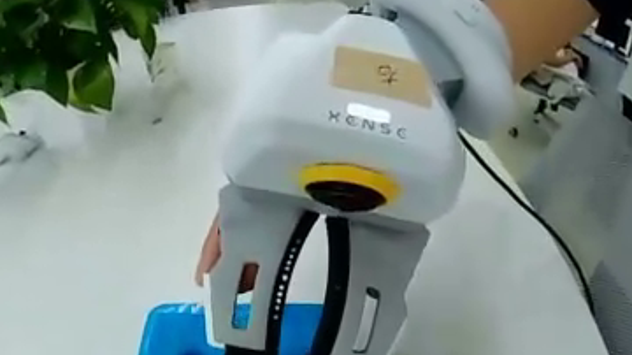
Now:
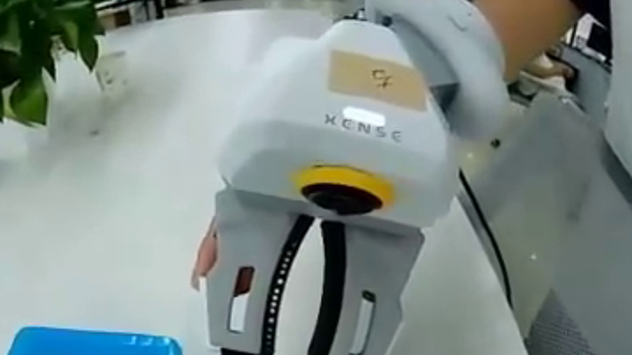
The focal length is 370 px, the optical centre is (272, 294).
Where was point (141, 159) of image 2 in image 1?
[218, 145]
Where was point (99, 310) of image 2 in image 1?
hidden
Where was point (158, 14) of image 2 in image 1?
[180, 10]
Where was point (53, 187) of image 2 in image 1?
[125, 172]
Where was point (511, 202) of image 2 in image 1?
[564, 190]
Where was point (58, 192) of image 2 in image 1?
[133, 177]
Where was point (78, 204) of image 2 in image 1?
[161, 188]
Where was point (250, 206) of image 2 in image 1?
moved
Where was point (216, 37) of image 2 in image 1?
[250, 31]
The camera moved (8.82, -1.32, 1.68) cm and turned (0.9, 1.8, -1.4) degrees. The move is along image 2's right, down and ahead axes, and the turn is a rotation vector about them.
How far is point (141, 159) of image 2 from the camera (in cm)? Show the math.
In image 1: (218, 145)
Lens distortion: too large to triangulate
Depth ≈ 42.6 cm
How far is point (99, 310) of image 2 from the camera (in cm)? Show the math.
In image 1: hidden, so can't triangulate
Depth ≈ 28.2 cm
